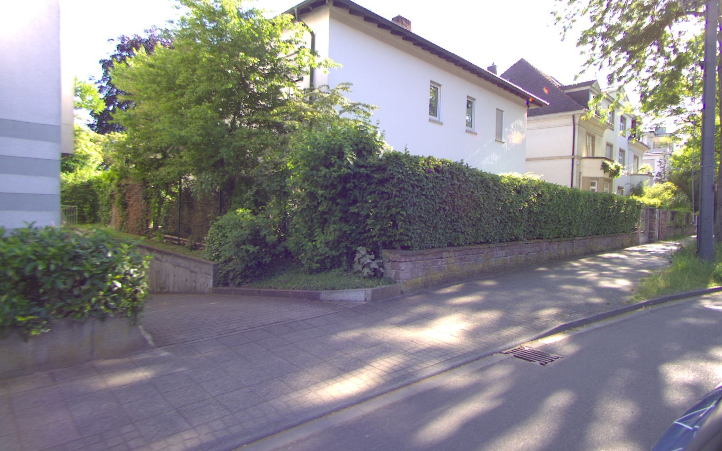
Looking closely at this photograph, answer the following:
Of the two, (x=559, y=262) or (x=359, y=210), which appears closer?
(x=359, y=210)

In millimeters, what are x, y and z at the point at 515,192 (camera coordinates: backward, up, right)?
(-9559, 742, 3532)

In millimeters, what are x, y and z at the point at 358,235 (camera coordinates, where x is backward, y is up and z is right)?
(-7619, -180, -44)

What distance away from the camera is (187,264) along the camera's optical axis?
33.5 ft

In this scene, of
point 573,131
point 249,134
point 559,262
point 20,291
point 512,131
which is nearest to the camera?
point 20,291

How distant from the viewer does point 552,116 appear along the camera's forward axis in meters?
29.0

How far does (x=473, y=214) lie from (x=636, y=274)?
15.9 ft

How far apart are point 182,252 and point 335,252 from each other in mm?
4971

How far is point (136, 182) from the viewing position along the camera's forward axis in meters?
16.0

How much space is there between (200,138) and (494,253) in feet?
23.3

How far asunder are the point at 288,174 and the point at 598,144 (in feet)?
96.0

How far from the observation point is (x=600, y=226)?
15.1m

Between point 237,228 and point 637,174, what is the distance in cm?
4168

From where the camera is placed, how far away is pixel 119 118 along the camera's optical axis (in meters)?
14.8

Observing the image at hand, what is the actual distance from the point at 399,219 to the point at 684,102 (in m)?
20.5

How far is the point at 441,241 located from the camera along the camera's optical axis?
7.83m

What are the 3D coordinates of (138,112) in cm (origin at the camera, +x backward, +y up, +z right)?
(-1395, 372, -761)

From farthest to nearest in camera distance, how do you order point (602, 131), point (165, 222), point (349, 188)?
point (602, 131) > point (165, 222) > point (349, 188)

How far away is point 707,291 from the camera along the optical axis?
897cm

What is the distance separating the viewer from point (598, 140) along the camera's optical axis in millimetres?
30798

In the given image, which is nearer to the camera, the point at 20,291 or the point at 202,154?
the point at 20,291

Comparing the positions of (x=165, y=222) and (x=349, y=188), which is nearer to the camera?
(x=349, y=188)

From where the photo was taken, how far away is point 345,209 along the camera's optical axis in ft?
25.8
